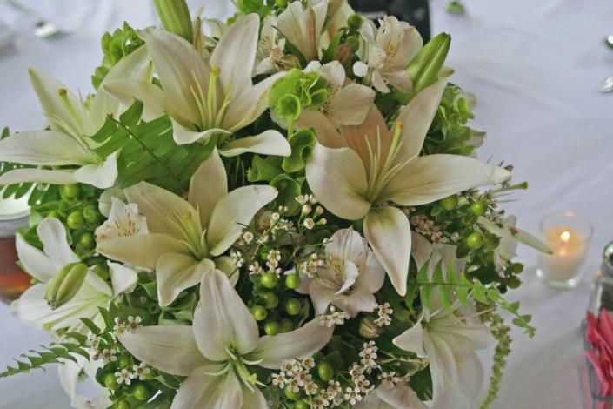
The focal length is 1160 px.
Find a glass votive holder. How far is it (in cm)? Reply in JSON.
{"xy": [563, 248], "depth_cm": 117.1}
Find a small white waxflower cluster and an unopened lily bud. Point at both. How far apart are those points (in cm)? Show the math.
Small white waxflower cluster: at (428, 229), depth ≈ 81.7 cm
Unopened lily bud: at (429, 62), depth ≈ 83.2 cm
Difference in the image plane ≈ 12.0 cm
Depth difference = 83.2 − 81.7 = 1.5 cm
Total distance = √(difference in the image plane² + depth difference²) = √(12.0² + 1.5²) = 12.1 cm
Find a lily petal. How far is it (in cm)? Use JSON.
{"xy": [441, 178], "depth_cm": 80.9}
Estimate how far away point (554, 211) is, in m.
1.242
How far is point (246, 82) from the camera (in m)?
0.828
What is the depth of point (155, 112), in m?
0.808
